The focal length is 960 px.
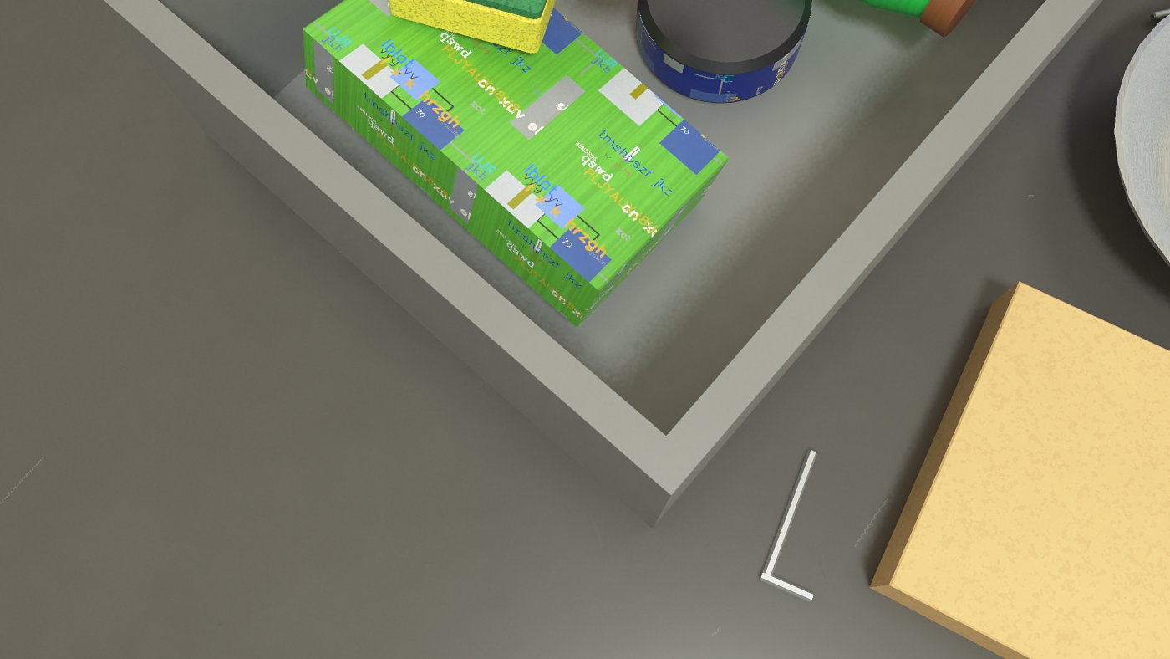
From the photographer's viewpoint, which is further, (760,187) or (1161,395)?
(760,187)

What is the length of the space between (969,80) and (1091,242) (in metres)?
0.10

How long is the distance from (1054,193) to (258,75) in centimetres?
39.6

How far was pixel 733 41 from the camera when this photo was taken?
1.511ft

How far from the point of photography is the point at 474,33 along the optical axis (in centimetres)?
41.8

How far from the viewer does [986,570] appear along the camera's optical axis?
39.5 cm

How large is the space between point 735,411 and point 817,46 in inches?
10.05

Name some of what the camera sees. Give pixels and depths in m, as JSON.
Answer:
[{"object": "hex key", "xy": [784, 533], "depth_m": 0.427}]

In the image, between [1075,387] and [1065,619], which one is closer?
[1065,619]

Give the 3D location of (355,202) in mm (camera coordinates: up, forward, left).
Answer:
(46, 350, 83)

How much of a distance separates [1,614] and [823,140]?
44.0 centimetres

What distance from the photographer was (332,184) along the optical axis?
1.154ft

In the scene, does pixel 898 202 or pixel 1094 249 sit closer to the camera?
pixel 898 202

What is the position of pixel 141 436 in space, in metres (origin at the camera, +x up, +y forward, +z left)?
(-0.050, 0.448, 0.206)

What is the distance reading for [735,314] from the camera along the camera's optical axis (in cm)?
45.8

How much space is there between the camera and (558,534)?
432 millimetres

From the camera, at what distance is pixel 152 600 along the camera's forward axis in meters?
0.43

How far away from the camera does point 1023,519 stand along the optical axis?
15.76 inches
